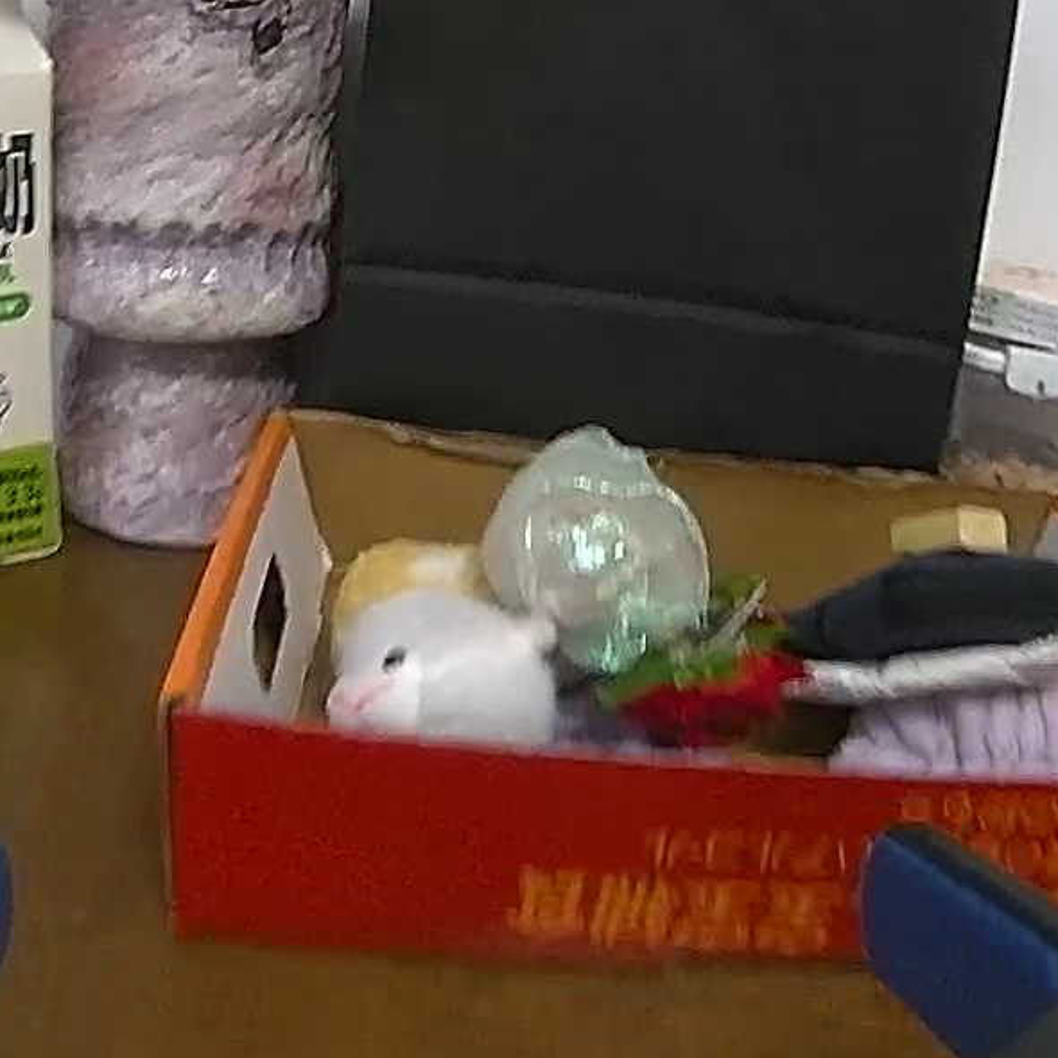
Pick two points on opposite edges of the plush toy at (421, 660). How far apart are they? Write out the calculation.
Actual size ≈ 6.3 cm
Edge pixels: (333, 653), (552, 671)
Size in pixels = √((552 − 333)² + (671 − 653)²) = 220 px
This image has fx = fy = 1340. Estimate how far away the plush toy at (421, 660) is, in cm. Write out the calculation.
Distance from the camera = focal length × actual size ÷ size in pixels = 1340 × 6.3 ÷ 220 = 38.4 cm
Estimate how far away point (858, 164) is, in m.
0.491
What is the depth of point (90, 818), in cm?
38.0
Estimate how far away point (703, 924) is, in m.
0.328
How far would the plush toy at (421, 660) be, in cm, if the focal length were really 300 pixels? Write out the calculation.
Distance from the camera = focal length × actual size ÷ size in pixels = 300 × 6.3 ÷ 220 = 8.6 cm
